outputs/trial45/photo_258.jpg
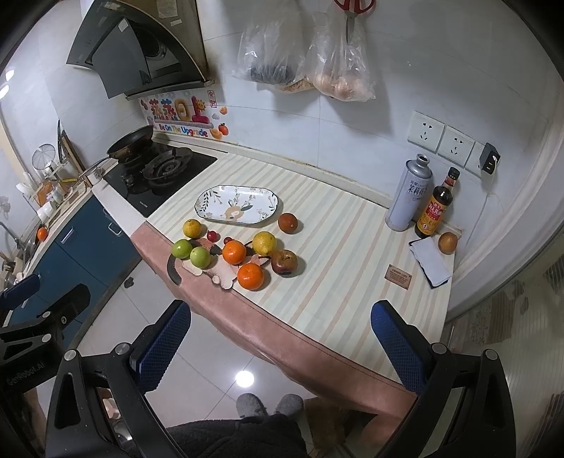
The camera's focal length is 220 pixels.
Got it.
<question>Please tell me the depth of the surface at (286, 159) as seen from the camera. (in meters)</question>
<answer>0.780 meters from the camera.</answer>
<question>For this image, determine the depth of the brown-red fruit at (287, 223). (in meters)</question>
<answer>Maybe 0.592 meters.</answer>
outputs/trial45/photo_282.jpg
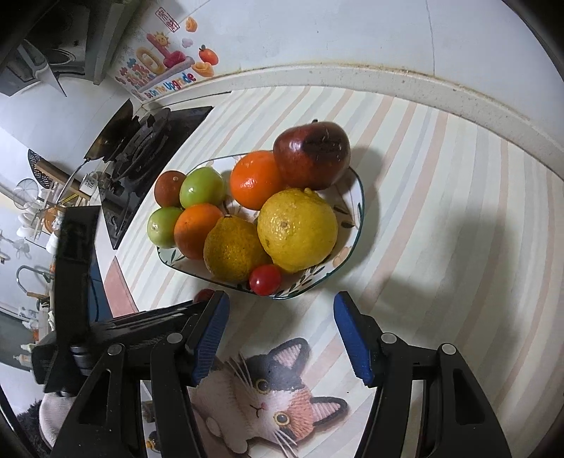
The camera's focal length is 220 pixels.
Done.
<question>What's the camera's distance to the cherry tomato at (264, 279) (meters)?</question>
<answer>Around 0.167 meters.</answer>
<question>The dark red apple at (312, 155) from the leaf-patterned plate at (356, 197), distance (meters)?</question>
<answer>It's about 0.058 meters.</answer>
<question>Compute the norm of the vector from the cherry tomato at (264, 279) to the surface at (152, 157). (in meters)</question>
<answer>Roughly 0.483 meters in a straight line.</answer>
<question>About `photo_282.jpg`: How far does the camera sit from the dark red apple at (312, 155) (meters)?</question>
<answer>The dark red apple at (312, 155) sits about 0.148 meters away.</answer>
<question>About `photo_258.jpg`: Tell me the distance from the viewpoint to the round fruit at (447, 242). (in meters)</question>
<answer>The round fruit at (447, 242) sits about 0.512 meters away.</answer>
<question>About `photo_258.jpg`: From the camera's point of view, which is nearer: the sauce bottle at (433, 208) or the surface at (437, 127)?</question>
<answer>The surface at (437, 127) is closer.</answer>
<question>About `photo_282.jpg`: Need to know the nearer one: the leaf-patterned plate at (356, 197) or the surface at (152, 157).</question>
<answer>Going with the leaf-patterned plate at (356, 197).</answer>
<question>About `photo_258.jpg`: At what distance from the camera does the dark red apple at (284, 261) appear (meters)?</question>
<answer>0.508 meters or so.</answer>
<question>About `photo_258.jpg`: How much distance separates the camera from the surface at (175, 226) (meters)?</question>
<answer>It's roughly 0.675 meters from the lens.</answer>
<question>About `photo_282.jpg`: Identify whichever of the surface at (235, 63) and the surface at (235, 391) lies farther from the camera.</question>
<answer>It would be the surface at (235, 63).</answer>
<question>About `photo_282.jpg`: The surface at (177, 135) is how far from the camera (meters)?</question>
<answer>It's roughly 0.450 meters from the lens.</answer>
